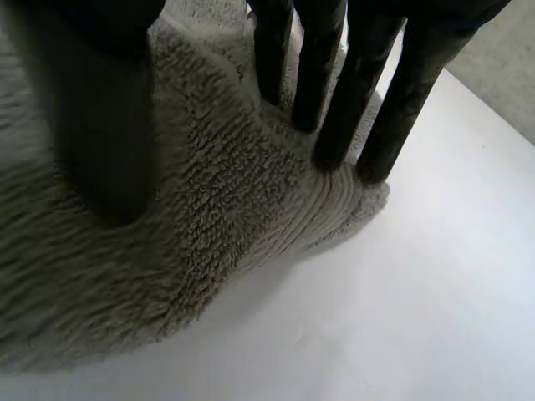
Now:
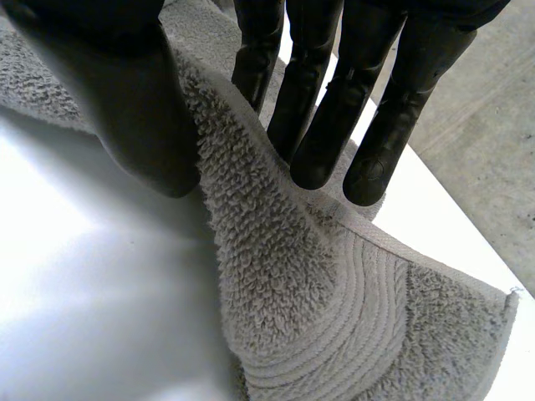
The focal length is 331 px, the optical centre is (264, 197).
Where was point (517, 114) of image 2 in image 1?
out of view
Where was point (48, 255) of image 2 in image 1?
out of view
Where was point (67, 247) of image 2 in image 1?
out of view
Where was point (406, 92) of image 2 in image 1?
on the gripper
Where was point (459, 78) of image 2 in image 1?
out of view
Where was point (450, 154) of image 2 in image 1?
out of view
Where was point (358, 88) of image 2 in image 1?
moved
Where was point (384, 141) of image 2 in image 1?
moved
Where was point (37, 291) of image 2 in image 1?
out of view
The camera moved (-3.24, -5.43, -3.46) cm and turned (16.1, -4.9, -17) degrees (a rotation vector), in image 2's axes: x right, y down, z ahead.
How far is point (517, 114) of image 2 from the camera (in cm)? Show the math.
In image 1: out of view, so can't triangulate
Depth ≈ 54.3 cm
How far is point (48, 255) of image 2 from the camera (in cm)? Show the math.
In image 1: out of view, so can't triangulate
Depth ≈ 15.0 cm
